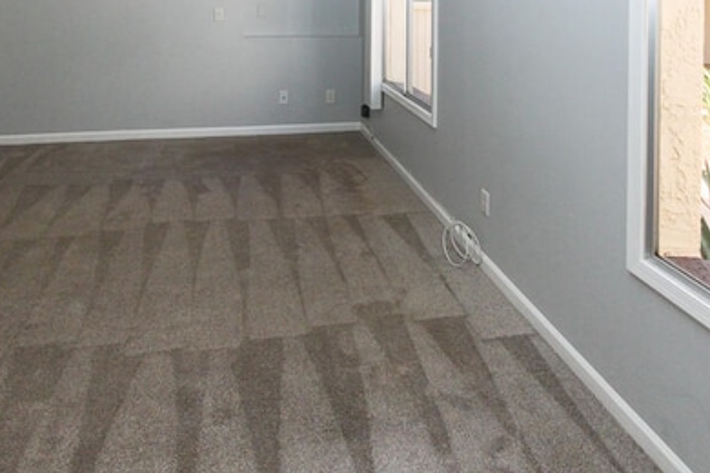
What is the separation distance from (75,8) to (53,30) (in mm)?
256

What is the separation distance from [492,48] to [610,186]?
130cm

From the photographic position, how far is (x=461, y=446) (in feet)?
7.45

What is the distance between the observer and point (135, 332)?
3.07 m

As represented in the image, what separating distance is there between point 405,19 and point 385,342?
339cm

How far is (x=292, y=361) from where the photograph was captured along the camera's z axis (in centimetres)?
282

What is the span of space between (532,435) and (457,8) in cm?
243

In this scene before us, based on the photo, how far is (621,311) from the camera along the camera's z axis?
7.83ft

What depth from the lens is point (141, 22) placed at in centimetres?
687

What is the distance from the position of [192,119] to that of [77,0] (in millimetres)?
1337

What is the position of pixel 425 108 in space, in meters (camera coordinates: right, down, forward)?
(0.44, -0.80, 4.98)

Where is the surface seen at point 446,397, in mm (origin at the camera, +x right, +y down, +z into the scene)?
(292, 510, 2546)

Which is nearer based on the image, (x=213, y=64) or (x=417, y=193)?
(x=417, y=193)

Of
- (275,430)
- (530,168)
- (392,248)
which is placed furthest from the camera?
(392,248)

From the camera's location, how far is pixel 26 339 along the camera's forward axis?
9.84 feet

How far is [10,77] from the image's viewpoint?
22.0 ft

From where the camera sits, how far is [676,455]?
2.10 meters

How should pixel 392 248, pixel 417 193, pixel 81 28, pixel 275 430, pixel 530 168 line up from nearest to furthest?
pixel 275 430 < pixel 530 168 < pixel 392 248 < pixel 417 193 < pixel 81 28

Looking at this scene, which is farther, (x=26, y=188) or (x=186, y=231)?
(x=26, y=188)

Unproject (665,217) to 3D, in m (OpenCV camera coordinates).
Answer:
(0.87, -0.05, 2.22)

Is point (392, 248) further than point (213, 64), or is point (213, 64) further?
point (213, 64)

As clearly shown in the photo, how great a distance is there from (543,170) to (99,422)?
1.76 meters

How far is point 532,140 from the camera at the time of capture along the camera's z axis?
308cm
